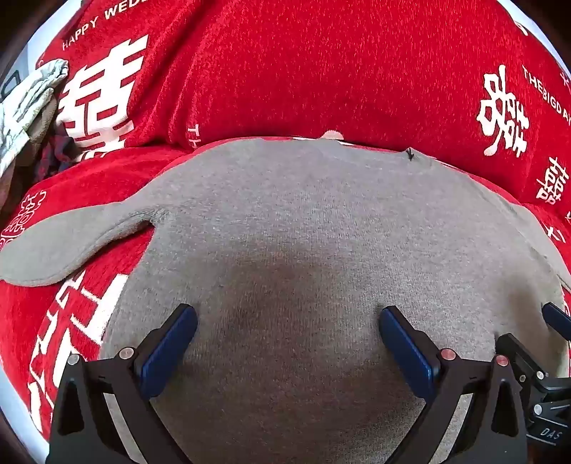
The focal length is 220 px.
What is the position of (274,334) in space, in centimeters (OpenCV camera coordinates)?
(-0.7, 4.5, 10.1)

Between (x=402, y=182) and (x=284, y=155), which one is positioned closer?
(x=402, y=182)

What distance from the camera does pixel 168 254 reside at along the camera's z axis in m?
0.130

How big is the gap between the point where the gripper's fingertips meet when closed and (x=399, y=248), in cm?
8.7

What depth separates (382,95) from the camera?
0.247 meters

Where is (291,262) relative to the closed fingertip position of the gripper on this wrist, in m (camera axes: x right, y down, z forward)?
(0.003, -0.024, 0.002)

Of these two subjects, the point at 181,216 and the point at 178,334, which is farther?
the point at 181,216

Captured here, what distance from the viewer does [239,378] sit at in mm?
86

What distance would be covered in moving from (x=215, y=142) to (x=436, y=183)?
1.164ft

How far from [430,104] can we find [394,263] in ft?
0.952

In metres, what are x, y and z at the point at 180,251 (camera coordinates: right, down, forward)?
(-0.070, 0.005, 0.131)

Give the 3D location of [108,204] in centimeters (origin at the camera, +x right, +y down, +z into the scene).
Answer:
(-23.9, -5.3, 21.9)

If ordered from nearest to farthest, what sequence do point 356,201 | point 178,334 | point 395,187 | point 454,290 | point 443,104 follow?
point 178,334 → point 454,290 → point 356,201 → point 395,187 → point 443,104

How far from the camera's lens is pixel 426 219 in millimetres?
167

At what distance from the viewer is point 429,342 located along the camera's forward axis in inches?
2.75

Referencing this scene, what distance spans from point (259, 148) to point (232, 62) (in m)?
0.164

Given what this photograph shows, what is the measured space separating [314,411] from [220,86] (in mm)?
395

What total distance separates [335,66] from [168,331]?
344 millimetres

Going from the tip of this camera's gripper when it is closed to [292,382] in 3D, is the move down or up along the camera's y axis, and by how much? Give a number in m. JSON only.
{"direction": "down", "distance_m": 0.028}

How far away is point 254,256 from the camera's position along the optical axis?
0.135 meters

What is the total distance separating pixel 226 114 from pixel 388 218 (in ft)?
0.984

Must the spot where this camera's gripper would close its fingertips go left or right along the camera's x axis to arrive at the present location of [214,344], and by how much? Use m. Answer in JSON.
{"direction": "left", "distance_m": 0.036}

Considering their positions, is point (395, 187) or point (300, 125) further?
point (300, 125)

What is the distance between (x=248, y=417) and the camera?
0.074m

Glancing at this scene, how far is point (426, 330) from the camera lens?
9.9 centimetres

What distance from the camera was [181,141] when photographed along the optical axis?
358 millimetres

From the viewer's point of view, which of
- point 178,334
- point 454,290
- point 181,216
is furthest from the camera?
point 181,216
